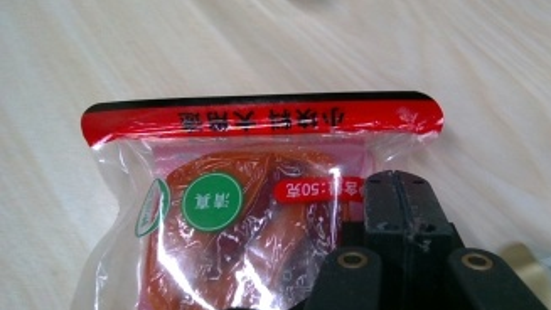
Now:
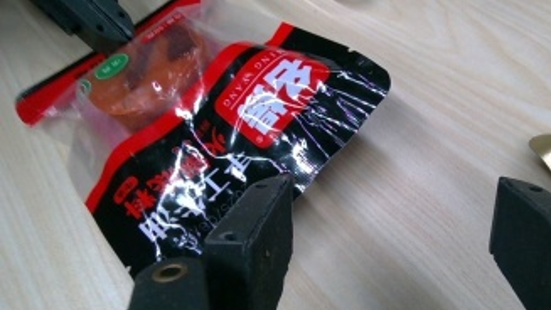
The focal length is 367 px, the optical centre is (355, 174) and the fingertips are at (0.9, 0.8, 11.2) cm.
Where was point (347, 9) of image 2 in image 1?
[295, 9]
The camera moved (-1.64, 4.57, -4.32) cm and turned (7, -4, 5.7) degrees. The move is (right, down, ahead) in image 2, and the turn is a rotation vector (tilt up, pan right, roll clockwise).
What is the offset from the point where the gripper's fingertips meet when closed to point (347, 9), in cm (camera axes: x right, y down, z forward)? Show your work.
In image 1: (295, 9)
Lens distortion: small
Without the rotation = (295, 9) rotated by (-7, 4, -5.7) degrees = (310, 67)
Disparity in y = 67 - 9 = 58 px
Pixels from centre = 67 - 174 = -107 px
Depth = (focal length * move down - pixels from centre * move ahead) / disparity = (367 * 4.57 - (-107) * (-4.32)) / 58 = (1677.19 - 462.24) / 58 = 1214.95 / 58 = 20.9 cm
Right of the camera = (x - centre x) * depth / focal length = (347 - 355) * 20.9 / 367 = -0.5 cm
Down from the camera = (y - centre y) * depth / focal length = (9 - 174) * 20.9 / 367 = -9.4 cm
Offset = (right, down, depth) - fingertips = (-0.5, -9.4, 20.9) - (0.9, 0.8, 11.2) = (-1.4, -10.2, 9.7) cm
Between the fingers? no
